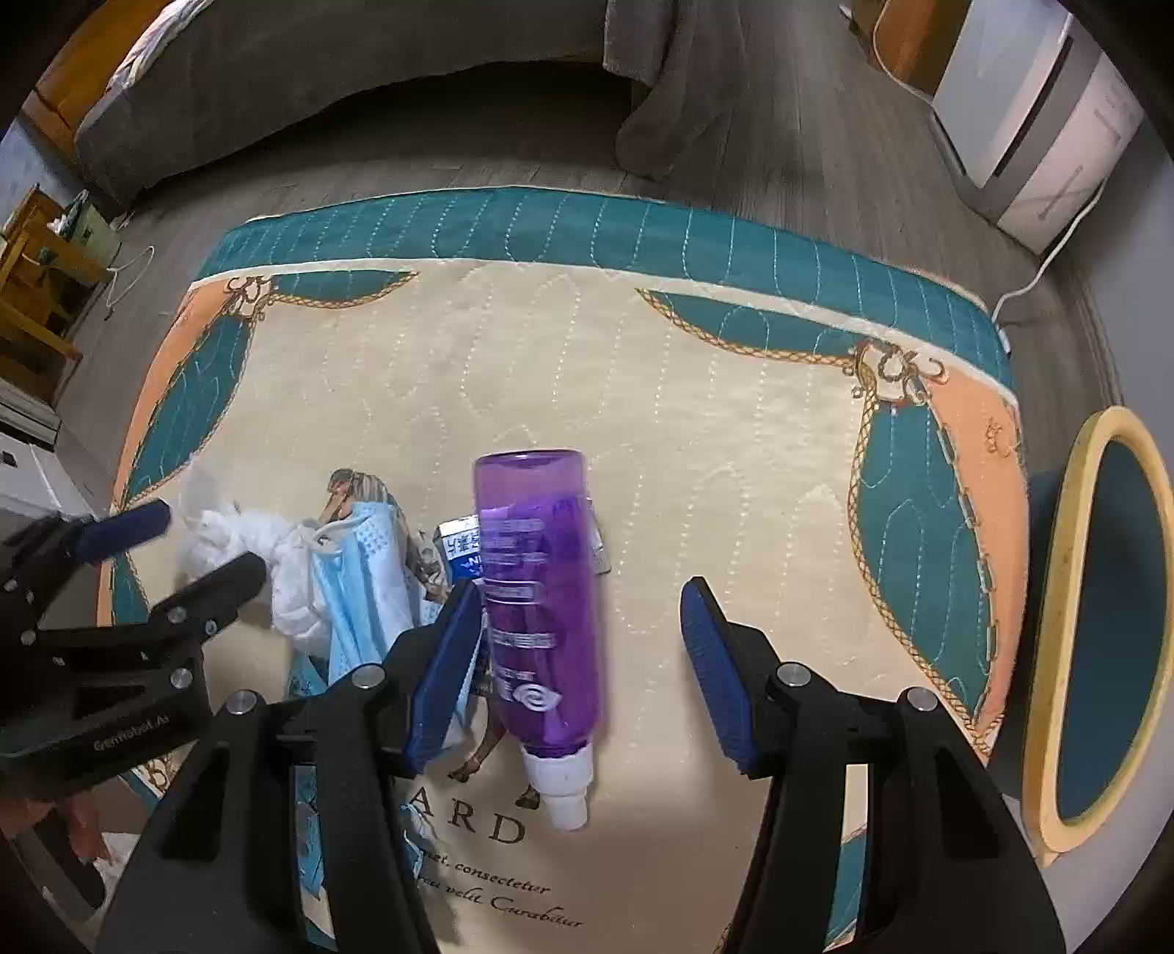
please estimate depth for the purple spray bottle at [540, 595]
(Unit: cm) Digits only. 11.5
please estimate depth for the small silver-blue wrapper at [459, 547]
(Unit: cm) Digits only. 14.8
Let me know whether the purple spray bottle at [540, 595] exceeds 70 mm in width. No.
